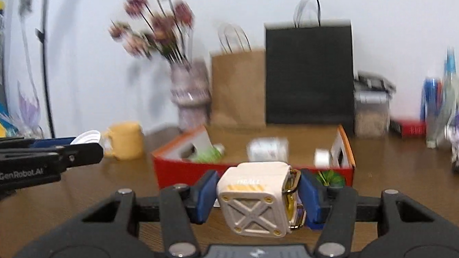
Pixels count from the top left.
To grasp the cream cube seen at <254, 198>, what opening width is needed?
3.5 centimetres
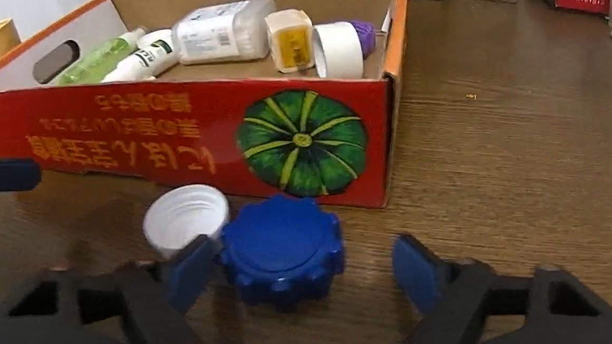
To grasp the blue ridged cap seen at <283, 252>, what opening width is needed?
4.8 centimetres
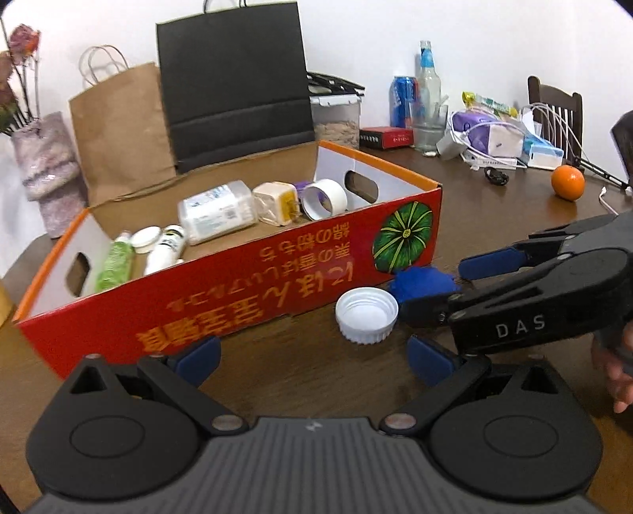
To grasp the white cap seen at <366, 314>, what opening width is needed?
3.9 centimetres
